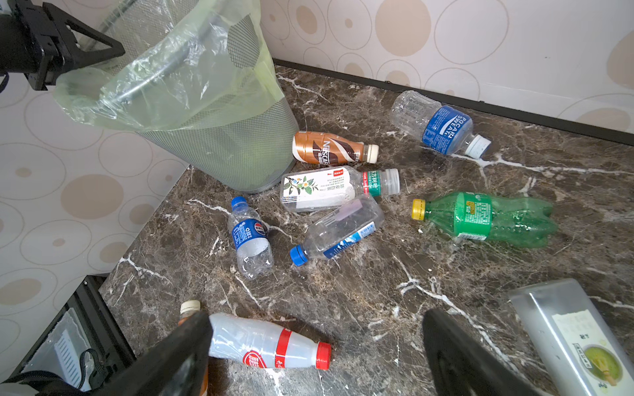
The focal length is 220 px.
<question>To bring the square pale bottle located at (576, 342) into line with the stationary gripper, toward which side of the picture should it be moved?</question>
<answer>Left</answer>
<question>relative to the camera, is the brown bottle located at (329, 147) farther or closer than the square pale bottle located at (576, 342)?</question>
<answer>Farther</answer>
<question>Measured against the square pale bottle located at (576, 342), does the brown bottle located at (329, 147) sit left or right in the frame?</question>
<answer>Left</answer>
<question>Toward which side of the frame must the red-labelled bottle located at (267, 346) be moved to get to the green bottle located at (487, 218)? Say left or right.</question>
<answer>Right</answer>
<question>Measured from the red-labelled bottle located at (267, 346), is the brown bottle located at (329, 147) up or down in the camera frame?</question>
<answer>Up</answer>
